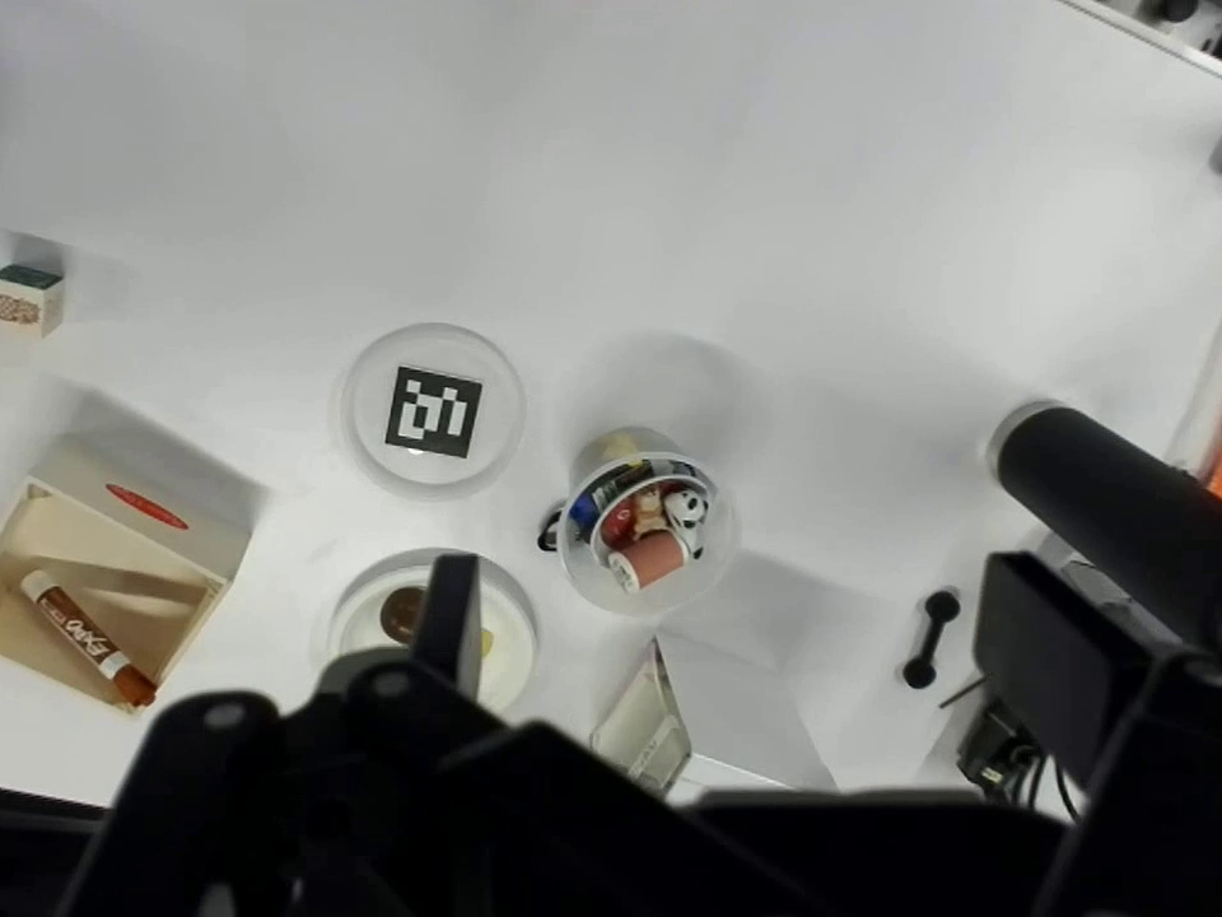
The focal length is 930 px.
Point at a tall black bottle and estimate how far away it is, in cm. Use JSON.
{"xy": [1150, 535], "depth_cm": 51.0}
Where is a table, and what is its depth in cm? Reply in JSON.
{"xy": [526, 167], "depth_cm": 55.5}
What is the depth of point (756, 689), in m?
0.690
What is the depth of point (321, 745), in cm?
11.2
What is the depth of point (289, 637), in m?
0.680
